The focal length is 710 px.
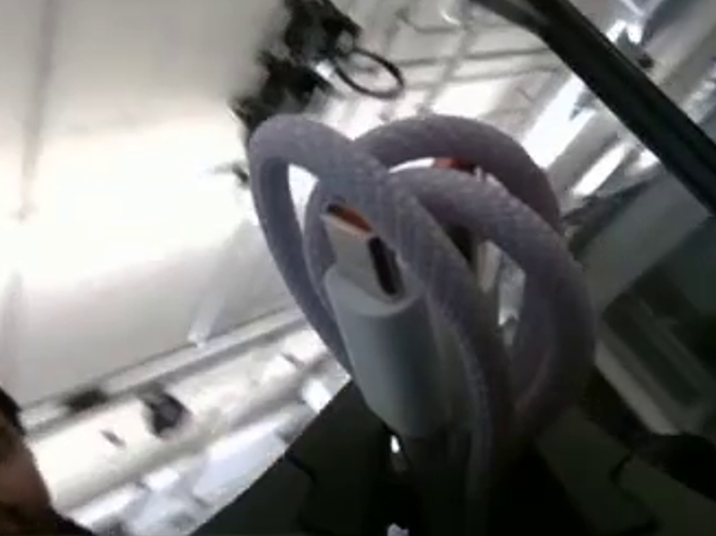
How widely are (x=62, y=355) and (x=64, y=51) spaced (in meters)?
1.482

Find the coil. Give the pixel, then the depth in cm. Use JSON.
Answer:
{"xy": [478, 362], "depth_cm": 7.1}

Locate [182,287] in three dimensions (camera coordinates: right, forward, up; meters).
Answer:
(-0.835, 3.364, -0.095)

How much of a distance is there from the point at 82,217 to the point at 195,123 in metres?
0.564

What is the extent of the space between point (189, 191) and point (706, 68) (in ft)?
11.760

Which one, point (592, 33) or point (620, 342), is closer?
point (592, 33)

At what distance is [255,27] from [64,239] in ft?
3.559

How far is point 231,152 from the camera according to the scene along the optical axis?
2.966 meters

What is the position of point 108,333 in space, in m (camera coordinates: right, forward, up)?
(-1.147, 3.237, -0.302)

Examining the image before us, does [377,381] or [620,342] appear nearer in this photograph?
[377,381]

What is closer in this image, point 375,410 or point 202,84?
point 375,410

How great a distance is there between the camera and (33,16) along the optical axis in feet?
6.760

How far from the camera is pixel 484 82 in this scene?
12.830 ft

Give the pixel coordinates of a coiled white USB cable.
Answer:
(425, 303)

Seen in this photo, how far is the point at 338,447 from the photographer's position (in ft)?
0.248

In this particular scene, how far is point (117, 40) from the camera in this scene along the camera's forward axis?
228.8 cm

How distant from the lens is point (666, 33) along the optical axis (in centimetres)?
400.1

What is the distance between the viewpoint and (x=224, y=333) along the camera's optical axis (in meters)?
3.728

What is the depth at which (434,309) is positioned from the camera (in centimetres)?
7.2
